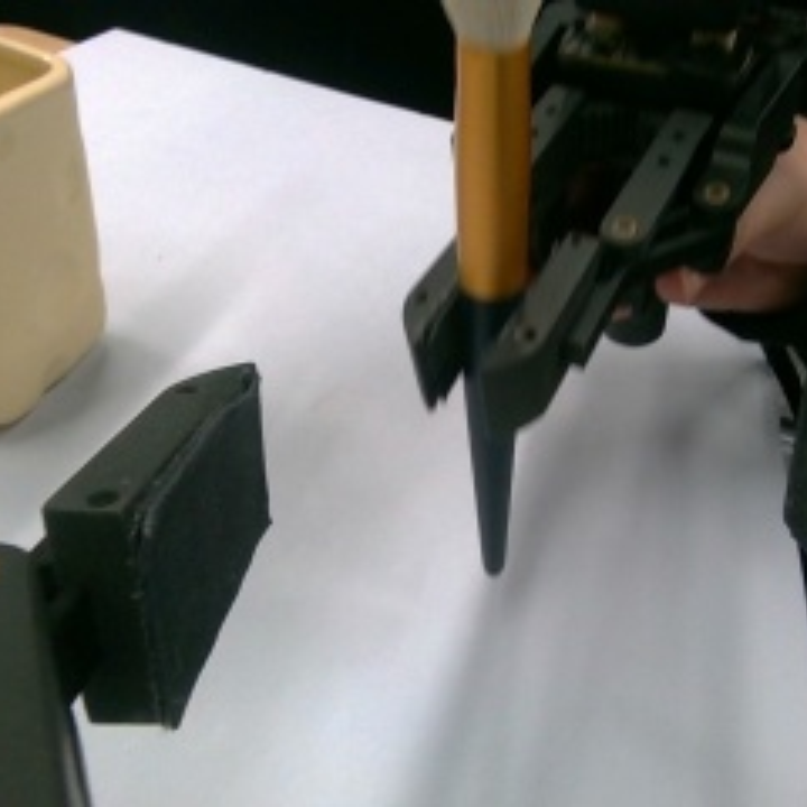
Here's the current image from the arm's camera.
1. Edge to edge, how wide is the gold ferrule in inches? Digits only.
0.5
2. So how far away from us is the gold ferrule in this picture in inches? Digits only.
4.3
